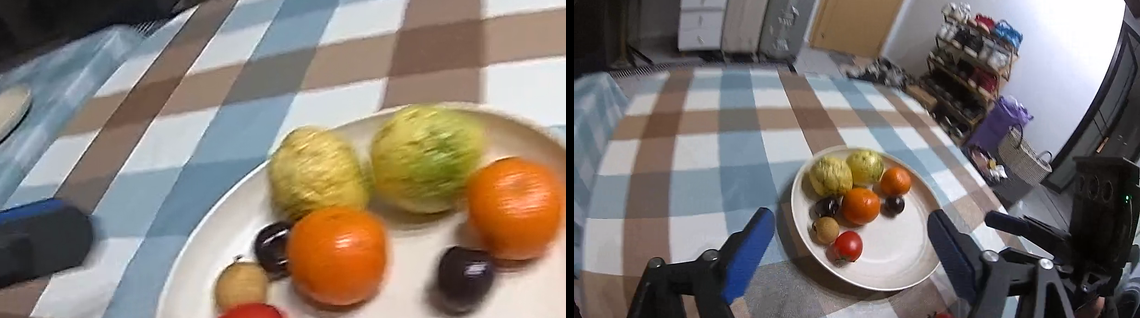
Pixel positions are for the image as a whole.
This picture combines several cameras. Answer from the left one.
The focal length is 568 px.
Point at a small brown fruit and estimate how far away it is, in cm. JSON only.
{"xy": [241, 285], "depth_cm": 24.4}
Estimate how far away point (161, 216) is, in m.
0.353
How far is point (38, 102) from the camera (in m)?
0.925
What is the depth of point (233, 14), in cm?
55.8
